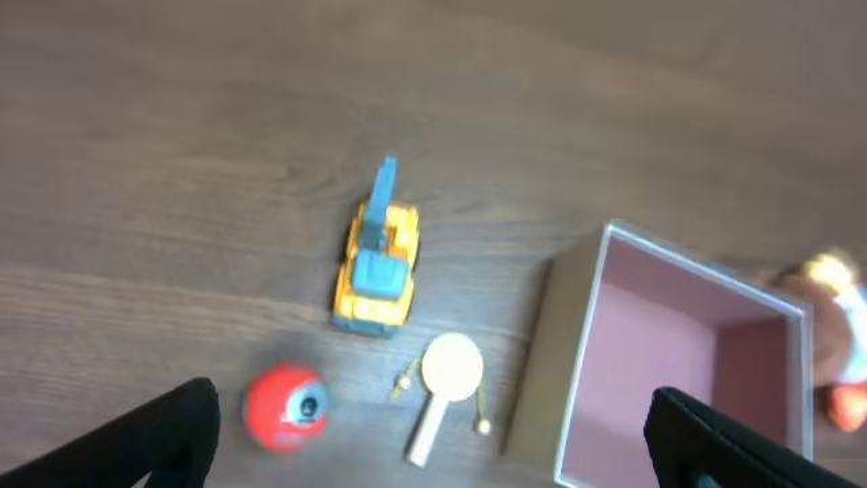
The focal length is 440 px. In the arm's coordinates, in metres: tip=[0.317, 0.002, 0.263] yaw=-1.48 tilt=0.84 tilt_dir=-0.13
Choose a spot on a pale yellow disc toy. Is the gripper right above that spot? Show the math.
Pale yellow disc toy: at (453, 363)
Where the gripper would land: (350, 405)
Gap right in the image ≈ 0.081 m
Gap up in the image ≈ 0.034 m
Image right, in the arm's axes = (cos(yaw), sin(yaw)) = (cos(-1.48), sin(-1.48)) = (0.091, -0.996)
Image up, in the arm's axes = (-sin(yaw), cos(yaw)) = (0.996, 0.091)
Move = gap right × image right + gap up × image up = 0.081 × (0.091, -0.996) + 0.034 × (0.996, 0.091) = (0.041, -0.078) m
New position = tip + move = (0.317, 0.002) + (0.041, -0.078) = (0.358, -0.076) m
Length of the move = √(0.041² + (-0.078)²) = 0.088 m
Lined up (within 0.02 m)? 0.088 ≥ 0.02, so no
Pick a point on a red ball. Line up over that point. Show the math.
Red ball: at (287, 395)
Where the gripper would land: (350, 405)
Gap right in the image ≈ -0.044 m
Gap up in the image ≈ 0.005 m
Image right, in the arm's axes = (cos(yaw), sin(yaw)) = (cos(-1.48), sin(-1.48)) = (0.091, -0.996)
Image up, in the arm's axes = (-sin(yaw), cos(yaw)) = (0.996, 0.091)
Move = gap right × image right + gap up × image up = -0.044 × (0.091, -0.996) + 0.005 × (0.996, 0.091) = (0.001, 0.044) m
New position = tip + move = (0.317, 0.002) + (0.001, 0.044) = (0.318, 0.046) m
Length of the move = √(0.001² + 0.044²) = 0.044 m
Lined up before the move (within 0.02 m)? 0.044 ≥ 0.02, so no
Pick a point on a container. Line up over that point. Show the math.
Container: at (652, 324)
Where the gripper would land: (350, 405)
Gap right in the image ≈ 0.288 m
Gap up in the image ≈ 0.078 m
Image right, in the arm's axes = (cos(yaw), sin(yaw)) = (cos(-1.48), sin(-1.48)) = (0.091, -0.996)
Image up, in the arm's axes = (-sin(yaw), cos(yaw)) = (0.996, 0.091)
Move = gap right × image right + gap up × image up = 0.288 × (0.091, -0.996) + 0.078 × (0.996, 0.091) = (0.104, -0.280) m
New position = tip + move = (0.317, 0.002) + (0.104, -0.280) = (0.421, -0.278) m
Length of the move = √(0.104² + (-0.280)²) = 0.299 m
Lined up before the move (within 0.02 m)? 0.299 ≥ 0.02, so no
